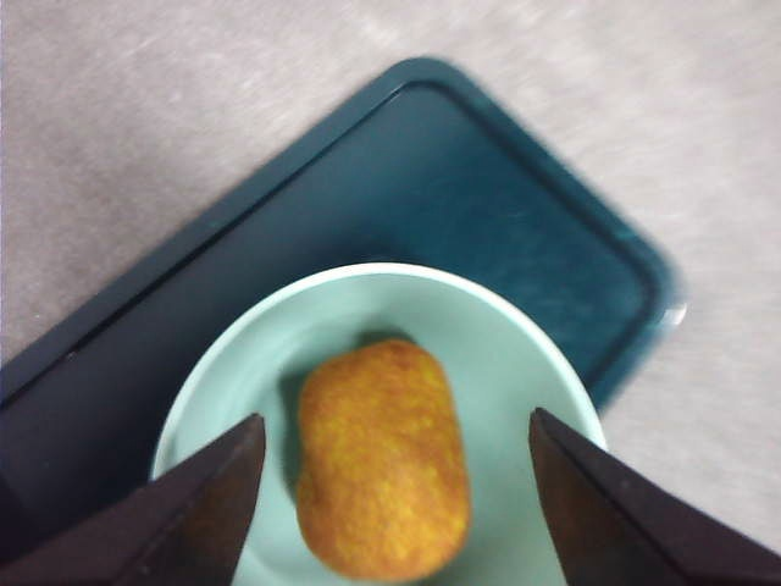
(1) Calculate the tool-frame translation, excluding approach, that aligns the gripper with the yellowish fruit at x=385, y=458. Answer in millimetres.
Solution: left: 5 mm / down: 31 mm
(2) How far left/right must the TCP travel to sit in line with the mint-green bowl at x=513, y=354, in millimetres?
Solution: right: 35 mm
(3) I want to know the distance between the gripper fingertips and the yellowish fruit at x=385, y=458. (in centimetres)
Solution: around 4.3 cm
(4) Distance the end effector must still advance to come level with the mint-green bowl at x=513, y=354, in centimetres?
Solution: around 5.4 cm
